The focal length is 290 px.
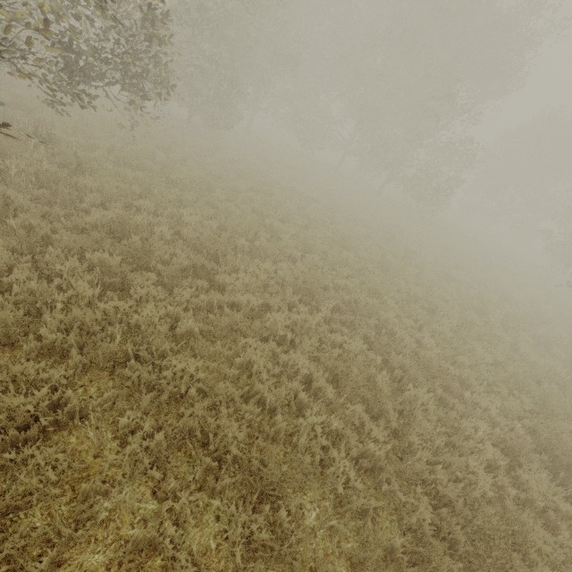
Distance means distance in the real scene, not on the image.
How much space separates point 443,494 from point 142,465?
4.36m

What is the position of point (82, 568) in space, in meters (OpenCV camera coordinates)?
(-1.86, 2.58, 2.61)

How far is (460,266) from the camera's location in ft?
49.3

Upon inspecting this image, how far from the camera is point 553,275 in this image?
925 inches

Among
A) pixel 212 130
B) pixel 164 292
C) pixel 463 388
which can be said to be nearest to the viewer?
pixel 164 292

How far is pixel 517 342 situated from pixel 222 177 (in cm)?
1407

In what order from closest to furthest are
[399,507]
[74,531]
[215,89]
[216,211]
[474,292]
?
[74,531] → [399,507] → [216,211] → [474,292] → [215,89]

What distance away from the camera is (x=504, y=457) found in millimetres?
5160

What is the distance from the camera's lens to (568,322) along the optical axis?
43.5 ft

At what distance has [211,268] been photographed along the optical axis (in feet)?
22.0

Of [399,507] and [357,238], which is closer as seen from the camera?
[399,507]

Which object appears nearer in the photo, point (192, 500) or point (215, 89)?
point (192, 500)

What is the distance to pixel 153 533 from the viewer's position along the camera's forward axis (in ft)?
8.91

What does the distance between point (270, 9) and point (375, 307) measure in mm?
18115

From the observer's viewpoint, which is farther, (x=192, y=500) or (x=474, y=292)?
(x=474, y=292)

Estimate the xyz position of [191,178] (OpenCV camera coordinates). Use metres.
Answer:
(-3.82, -4.36, 11.58)

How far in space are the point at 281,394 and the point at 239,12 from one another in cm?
2195

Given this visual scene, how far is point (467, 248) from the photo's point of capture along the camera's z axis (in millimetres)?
19188

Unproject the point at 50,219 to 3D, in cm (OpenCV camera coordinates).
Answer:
(-506, -143, 614)

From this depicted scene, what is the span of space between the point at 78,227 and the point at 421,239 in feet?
56.5

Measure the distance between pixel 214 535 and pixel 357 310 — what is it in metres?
5.27

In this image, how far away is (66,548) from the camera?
2.68 meters

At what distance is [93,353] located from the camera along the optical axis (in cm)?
410
